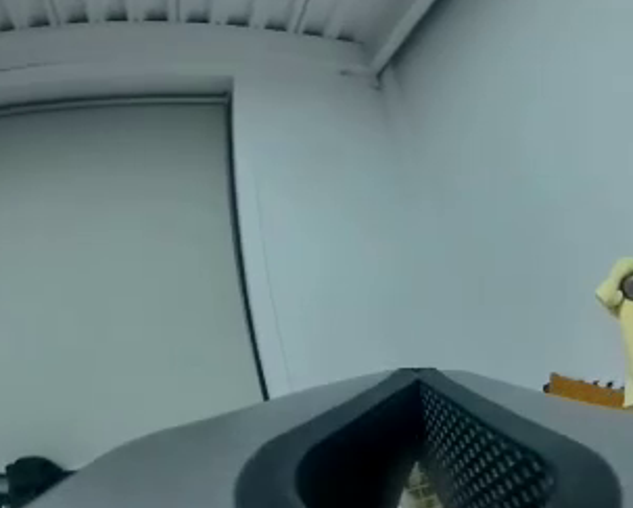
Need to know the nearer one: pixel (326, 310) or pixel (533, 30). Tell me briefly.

Looking at pixel (326, 310) and pixel (533, 30), the camera sits closer to pixel (533, 30).

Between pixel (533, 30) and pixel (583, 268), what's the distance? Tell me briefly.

Straight-line distance, pixel (533, 30) to pixel (583, 268): 108 cm.

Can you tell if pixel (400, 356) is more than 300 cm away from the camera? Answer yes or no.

No.

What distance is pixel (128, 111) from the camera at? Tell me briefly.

From the lens, pixel (128, 111) is about 173 cm away.

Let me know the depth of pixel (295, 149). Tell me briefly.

The camera is separated from pixel (295, 149) by 176 cm.

